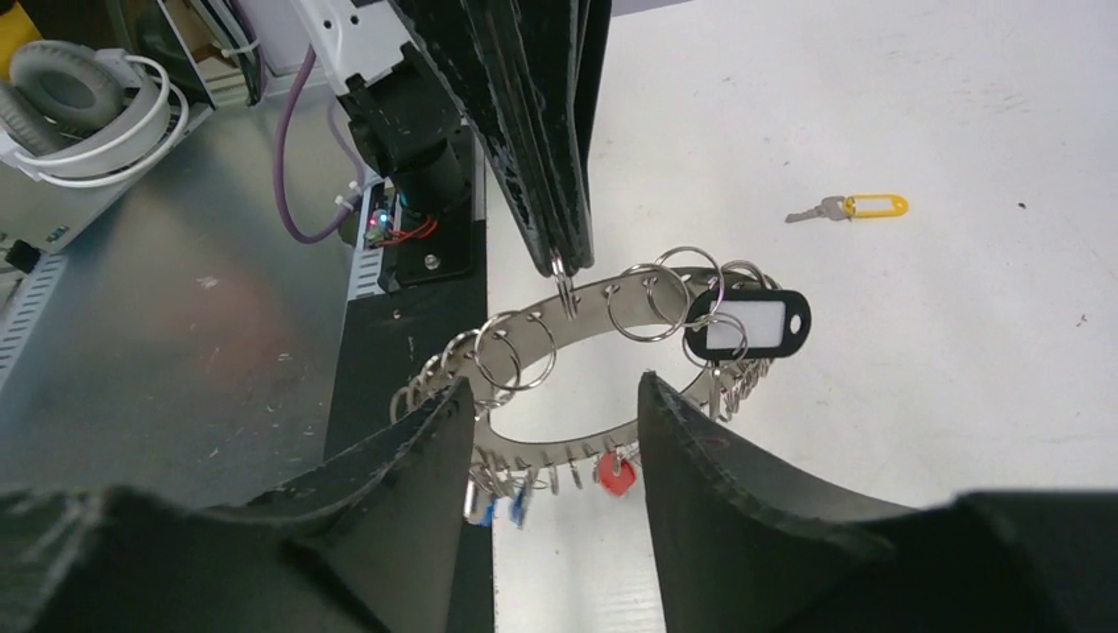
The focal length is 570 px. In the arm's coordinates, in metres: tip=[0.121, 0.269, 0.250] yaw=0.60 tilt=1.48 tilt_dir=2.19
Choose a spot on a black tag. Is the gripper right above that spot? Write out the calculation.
Black tag: pixel (770, 310)
Going straight down, the gripper lands at: (627, 567)
Gap right in the image ≈ 0.062 m
Gap up in the image ≈ 0.029 m
Image right, in the arm's axes = (cos(yaw), sin(yaw)) = (cos(0.60), sin(0.60)) = (0.825, 0.565)
Image up, in the arm's axes = (-sin(yaw), cos(yaw)) = (-0.565, 0.825)
Move = gap right × image right + gap up × image up = 0.062 × (0.825, 0.565) + 0.029 × (-0.565, 0.825) = (0.035, 0.059) m
Target = tip + move = (0.121, 0.269) + (0.035, 0.059) = (0.156, 0.328) m
Length of the move = √(0.035² + 0.059²) = 0.069 m
Lined up (within 0.02 m)? 0.069 ≥ 0.02, so no
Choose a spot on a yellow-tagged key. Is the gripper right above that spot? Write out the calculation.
Yellow-tagged key: pixel (868, 205)
Going straight down, the gripper lands at: (627, 567)
Gap right in the image ≈ 0.212 m
Gap up in the image ≈ 0.266 m
Image right, in the arm's axes = (cos(yaw), sin(yaw)) = (cos(0.60), sin(0.60)) = (0.825, 0.565)
Image up, in the arm's axes = (-sin(yaw), cos(yaw)) = (-0.565, 0.825)
Move = gap right × image right + gap up × image up = 0.212 × (0.825, 0.565) + 0.266 × (-0.565, 0.825) = (0.025, 0.339) m
Target = tip + move = (0.121, 0.269) + (0.025, 0.339) = (0.146, 0.608) m
Length of the move = √(0.025² + 0.339²) = 0.340 m
Lined up (within 0.02 m)? 0.340 ≥ 0.02, so no
